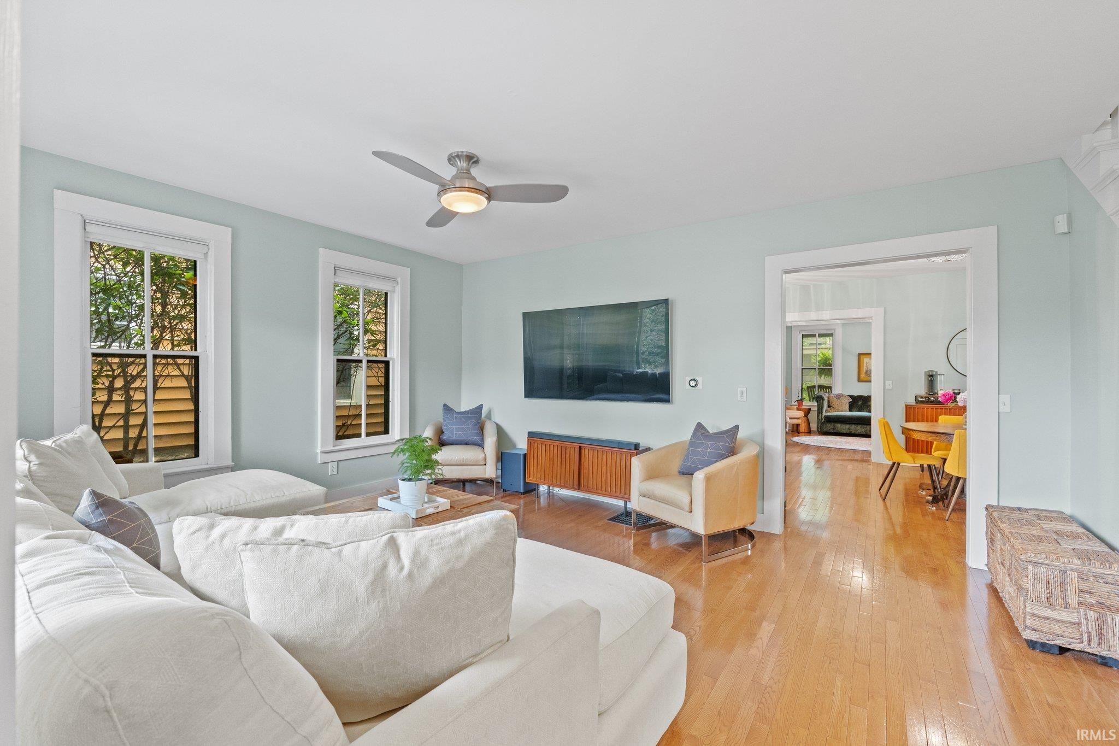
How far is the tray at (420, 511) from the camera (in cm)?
296.4
